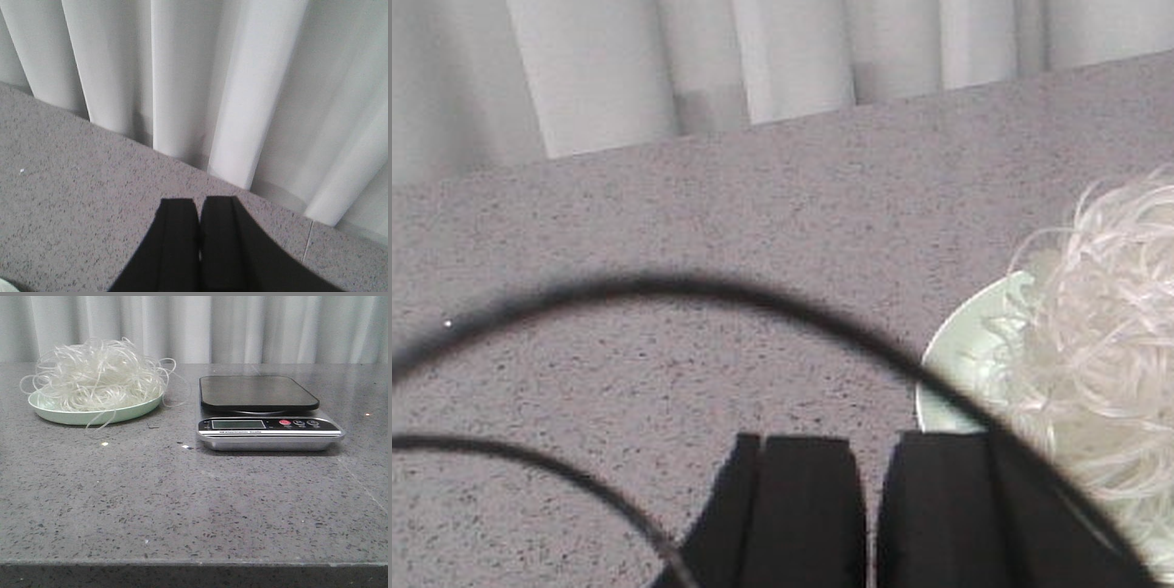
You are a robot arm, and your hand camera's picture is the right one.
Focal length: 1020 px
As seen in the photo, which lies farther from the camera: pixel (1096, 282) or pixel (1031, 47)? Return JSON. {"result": "pixel (1031, 47)"}
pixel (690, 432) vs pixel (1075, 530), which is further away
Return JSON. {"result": "pixel (690, 432)"}
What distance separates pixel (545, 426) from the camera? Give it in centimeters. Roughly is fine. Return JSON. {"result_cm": 43}
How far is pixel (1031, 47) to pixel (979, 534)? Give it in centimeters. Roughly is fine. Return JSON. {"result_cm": 63}
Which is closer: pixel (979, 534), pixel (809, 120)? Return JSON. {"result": "pixel (979, 534)"}
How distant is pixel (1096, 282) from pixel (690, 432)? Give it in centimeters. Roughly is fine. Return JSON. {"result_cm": 17}
